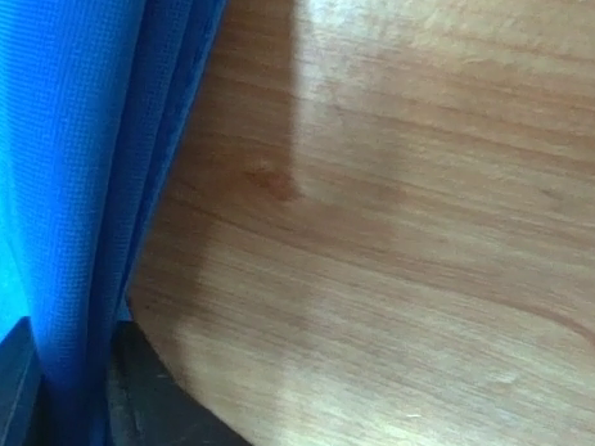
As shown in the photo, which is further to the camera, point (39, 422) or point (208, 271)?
point (208, 271)

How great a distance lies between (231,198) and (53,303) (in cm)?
4.0

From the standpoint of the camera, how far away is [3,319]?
155mm

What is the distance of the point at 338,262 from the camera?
0.469 ft

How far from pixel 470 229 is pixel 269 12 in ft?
0.146

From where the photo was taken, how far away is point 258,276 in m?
0.148

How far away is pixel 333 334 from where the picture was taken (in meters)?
0.149

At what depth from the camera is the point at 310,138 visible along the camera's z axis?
0.444 feet

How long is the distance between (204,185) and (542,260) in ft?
0.173

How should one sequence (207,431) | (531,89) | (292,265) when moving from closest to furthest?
(207,431) < (531,89) < (292,265)

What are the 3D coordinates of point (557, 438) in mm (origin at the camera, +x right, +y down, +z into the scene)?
(40, 34, 145)

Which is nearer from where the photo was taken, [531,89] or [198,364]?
[531,89]

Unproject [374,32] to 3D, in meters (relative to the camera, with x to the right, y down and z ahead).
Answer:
(0.010, -0.027, 0.126)

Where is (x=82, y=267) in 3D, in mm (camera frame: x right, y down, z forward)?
(-30, 6, 115)

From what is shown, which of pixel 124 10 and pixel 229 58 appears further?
pixel 229 58

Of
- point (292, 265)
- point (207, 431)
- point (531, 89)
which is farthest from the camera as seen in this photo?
point (292, 265)

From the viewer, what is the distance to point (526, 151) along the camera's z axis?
128 millimetres

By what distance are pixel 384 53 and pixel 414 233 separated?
29 mm

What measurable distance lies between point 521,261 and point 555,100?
25 mm

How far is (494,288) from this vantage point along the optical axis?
0.138m

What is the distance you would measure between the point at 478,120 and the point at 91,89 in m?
0.055

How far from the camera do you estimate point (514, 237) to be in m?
0.134

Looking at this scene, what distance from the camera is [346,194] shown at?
138 millimetres
